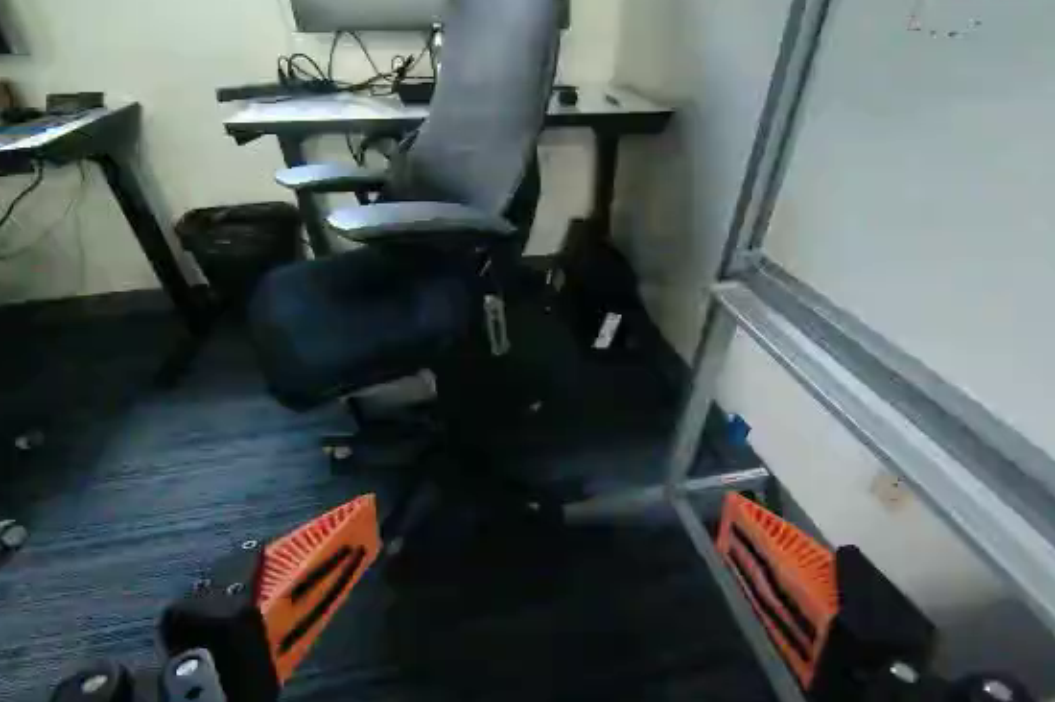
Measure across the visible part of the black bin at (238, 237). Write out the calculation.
Actual size ≈ 34.5 cm
Opposite edges: (204, 270), (275, 204)
Size in the image = sqrt((275 - 204)^2 + (270 - 204)^2) = 97 px
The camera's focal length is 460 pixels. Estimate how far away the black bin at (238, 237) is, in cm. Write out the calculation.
Distance = focal length * actual size / size in the image = 460 * 34.5 / 97 = 163.6 cm
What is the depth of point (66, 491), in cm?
118.0
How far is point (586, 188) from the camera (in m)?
1.948
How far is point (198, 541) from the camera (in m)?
1.083
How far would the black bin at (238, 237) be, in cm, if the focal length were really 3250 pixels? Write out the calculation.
Distance = focal length * actual size / size in the image = 3250 * 34.5 / 97 = 1155.9 cm
